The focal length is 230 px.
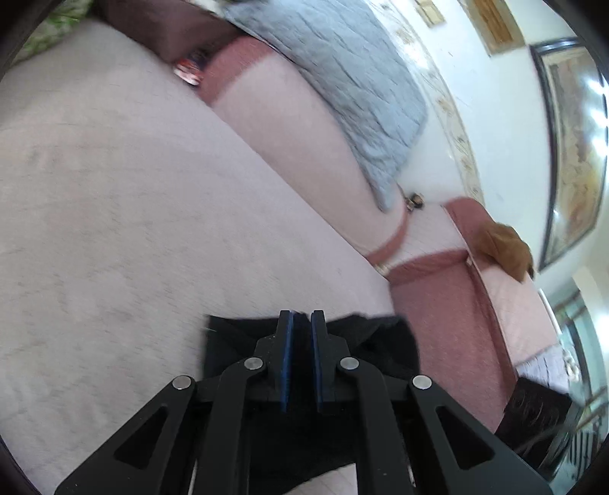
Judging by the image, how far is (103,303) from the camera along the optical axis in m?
0.133

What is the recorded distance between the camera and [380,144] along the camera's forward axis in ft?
1.625

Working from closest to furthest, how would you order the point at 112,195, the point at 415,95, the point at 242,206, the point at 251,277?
the point at 112,195, the point at 251,277, the point at 242,206, the point at 415,95

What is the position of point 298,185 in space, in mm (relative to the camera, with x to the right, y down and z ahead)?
(-11, -178, 574)

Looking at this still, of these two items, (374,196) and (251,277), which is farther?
(374,196)

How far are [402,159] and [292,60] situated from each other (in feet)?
1.180

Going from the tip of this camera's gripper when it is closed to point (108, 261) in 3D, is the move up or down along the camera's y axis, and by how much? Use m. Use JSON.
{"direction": "up", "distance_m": 0.030}

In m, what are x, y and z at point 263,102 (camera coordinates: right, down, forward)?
(-0.086, -0.336, 0.428)

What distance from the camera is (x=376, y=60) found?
41.9 cm

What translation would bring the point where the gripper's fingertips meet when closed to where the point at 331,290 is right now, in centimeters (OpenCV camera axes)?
(5.7, 3.3, 32.7)

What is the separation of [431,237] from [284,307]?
0.728m

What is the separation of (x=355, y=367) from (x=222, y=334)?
0.515ft

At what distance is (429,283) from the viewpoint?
0.828 metres

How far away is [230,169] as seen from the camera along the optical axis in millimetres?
360

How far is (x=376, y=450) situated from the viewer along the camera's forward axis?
4.0 centimetres

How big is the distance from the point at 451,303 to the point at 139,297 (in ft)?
2.946

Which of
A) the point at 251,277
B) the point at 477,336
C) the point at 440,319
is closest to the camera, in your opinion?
the point at 251,277

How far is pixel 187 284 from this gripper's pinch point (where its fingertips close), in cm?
14.1

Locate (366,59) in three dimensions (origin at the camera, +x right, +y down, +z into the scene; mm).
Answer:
(153, -473, 400)

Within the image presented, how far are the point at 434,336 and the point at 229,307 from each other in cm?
73.9

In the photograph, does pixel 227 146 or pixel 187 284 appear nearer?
pixel 187 284

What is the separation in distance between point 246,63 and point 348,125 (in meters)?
0.283

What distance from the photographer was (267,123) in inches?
18.17

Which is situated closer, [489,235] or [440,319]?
[489,235]

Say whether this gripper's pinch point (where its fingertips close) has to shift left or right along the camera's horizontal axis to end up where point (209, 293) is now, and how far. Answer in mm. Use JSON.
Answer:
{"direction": "left", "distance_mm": 98}

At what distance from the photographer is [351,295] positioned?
52.7cm

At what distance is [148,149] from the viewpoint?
8.90 inches
